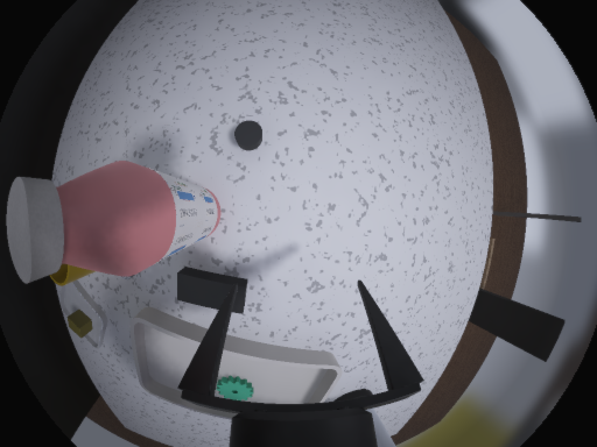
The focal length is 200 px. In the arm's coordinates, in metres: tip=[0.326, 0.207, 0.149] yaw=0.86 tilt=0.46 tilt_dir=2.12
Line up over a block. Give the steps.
Block: at (209, 289)
Going straight down, the gripper lands at: (287, 261)
Offset right in the picture ~ -0.082 m
Offset up in the picture ~ -0.019 m
Picture right, in the arm's axes = (cos(yaw), sin(yaw)) = (cos(0.86), sin(0.86)) = (0.652, 0.758)
Picture up, in the arm's axes = (-sin(yaw), cos(yaw)) = (-0.758, 0.652)
Move = offset right * picture right + offset up * picture up = -0.082 * (0.652, 0.758) + (-0.019) * (-0.758, 0.652) = (-0.039, -0.075) m
New position = tip + move = (0.326, 0.207) + (-0.039, -0.075) = (0.287, 0.132) m
Length of the move = sqrt((-0.039)**2 + (-0.075)**2) = 0.085 m
Already lined up (within 0.02 m)? 0.085 >= 0.02, so no
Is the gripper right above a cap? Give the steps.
Cap: at (248, 135)
Going straight down, the gripper lands at: (287, 261)
Offset right in the picture ~ -0.037 m
Offset up in the picture ~ 0.132 m
Picture right, in the arm's axes = (cos(yaw), sin(yaw)) = (cos(0.86), sin(0.86)) = (0.652, 0.758)
Picture up, in the arm's axes = (-sin(yaw), cos(yaw)) = (-0.758, 0.652)
Move = offset right * picture right + offset up * picture up = -0.037 * (0.652, 0.758) + 0.132 * (-0.758, 0.652) = (-0.124, 0.058) m
New position = tip + move = (0.326, 0.207) + (-0.124, 0.058) = (0.202, 0.265) m
Length of the move = sqrt((-0.124)**2 + 0.058**2) = 0.137 m
Lined up (within 0.02 m)? 0.137 >= 0.02, so no
